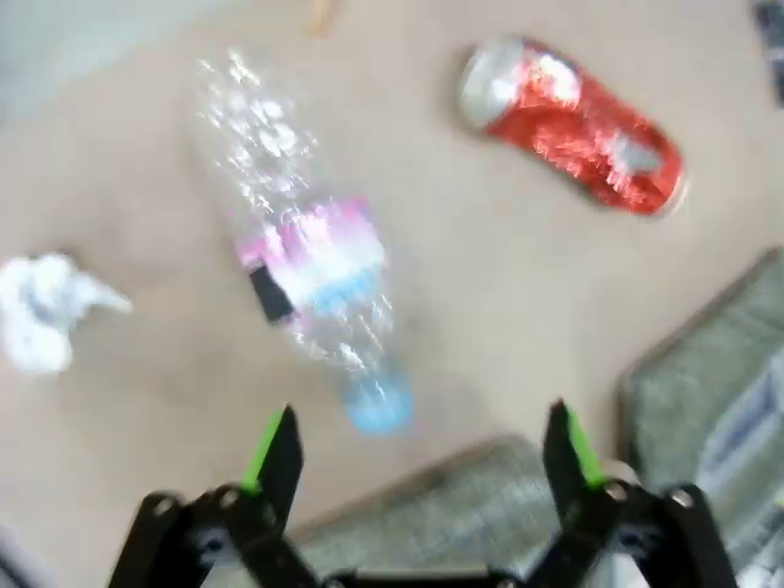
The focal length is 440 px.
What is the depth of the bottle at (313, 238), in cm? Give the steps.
True span ≈ 5.0 cm
Opposite edges: (248, 270), (366, 214)
Span in pixels = √((366 - 248)² + (270 - 214)²) = 131 px
Distance from the camera = focal length × true span / span in pixels = 440 × 5.0 / 131 = 16.8 cm
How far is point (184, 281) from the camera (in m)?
0.197
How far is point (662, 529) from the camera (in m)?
0.079
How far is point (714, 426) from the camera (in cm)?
20.7
